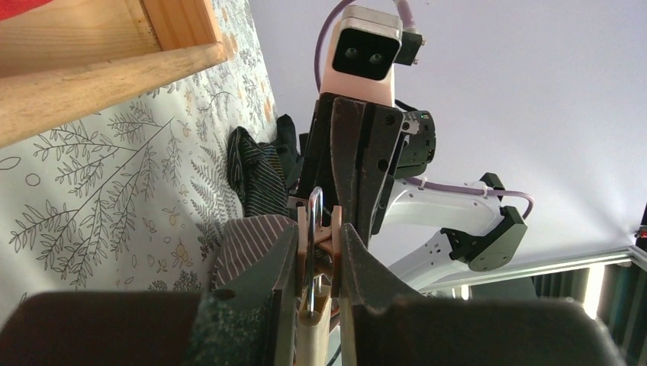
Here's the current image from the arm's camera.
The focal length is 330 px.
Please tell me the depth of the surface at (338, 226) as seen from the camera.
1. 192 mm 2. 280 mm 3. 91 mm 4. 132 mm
4
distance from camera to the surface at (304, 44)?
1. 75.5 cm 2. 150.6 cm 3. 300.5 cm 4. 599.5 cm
1
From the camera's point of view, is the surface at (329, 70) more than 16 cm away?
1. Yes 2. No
1
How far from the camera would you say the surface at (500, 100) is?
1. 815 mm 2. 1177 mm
1
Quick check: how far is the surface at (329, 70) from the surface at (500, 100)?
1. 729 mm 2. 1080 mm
1
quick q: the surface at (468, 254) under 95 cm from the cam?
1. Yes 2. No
1
